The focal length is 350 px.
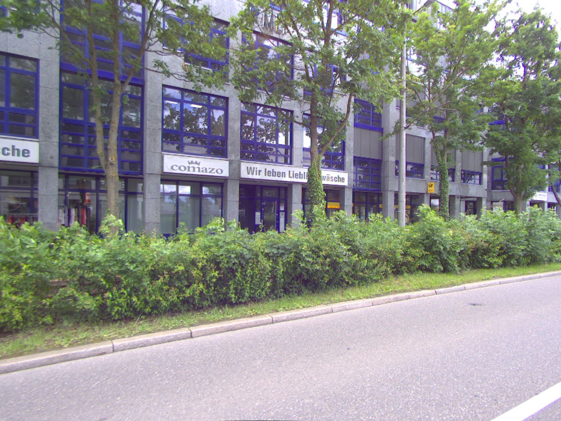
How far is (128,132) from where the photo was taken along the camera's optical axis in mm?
14239

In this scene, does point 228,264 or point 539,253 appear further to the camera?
point 539,253

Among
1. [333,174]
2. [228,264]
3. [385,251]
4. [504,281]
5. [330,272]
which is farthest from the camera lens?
[333,174]

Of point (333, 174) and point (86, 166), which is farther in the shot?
point (333, 174)

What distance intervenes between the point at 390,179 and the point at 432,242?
48.2ft

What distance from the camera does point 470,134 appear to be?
1806 cm

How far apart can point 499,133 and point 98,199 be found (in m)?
22.2

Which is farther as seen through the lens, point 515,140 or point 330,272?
point 515,140

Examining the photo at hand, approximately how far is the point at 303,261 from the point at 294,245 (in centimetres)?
33

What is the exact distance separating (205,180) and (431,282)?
1333 cm

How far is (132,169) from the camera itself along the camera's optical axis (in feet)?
47.2

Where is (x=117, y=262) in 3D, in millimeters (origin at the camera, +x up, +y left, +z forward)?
(-672, 2210, 4566)

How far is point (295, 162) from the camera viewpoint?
18354mm

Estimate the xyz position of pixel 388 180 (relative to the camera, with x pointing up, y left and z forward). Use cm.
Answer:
(186, -686, 2251)

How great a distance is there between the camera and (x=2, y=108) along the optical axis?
1149 centimetres

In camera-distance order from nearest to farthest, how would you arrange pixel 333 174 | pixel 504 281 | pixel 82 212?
1. pixel 504 281
2. pixel 82 212
3. pixel 333 174

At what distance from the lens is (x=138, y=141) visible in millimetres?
14400

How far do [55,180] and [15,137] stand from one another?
1.80 metres

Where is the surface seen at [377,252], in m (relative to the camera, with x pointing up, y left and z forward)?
(-0.88, -2.11, 7.65)

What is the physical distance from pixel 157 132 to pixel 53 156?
4.00m

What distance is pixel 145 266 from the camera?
4.63 metres

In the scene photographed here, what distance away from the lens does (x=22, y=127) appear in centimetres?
1180

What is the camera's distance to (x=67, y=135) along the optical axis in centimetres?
1302
